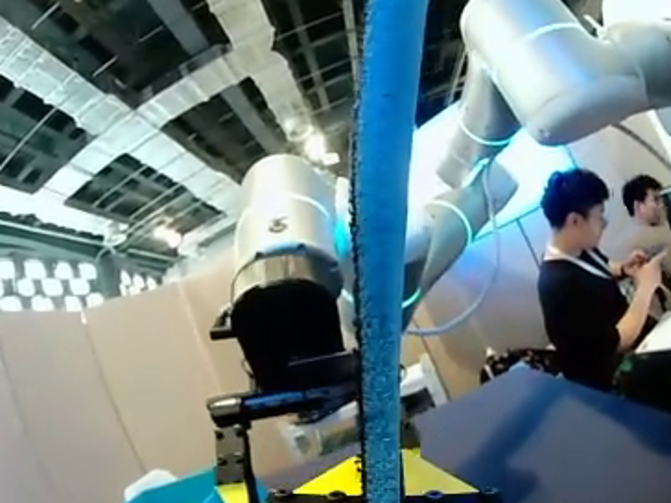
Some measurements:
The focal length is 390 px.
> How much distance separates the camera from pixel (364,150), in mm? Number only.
55
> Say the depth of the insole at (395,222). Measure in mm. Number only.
55
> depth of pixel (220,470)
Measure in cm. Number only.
20
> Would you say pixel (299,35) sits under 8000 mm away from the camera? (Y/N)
Y.
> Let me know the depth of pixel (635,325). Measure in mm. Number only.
964
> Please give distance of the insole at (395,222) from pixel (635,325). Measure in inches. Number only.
52
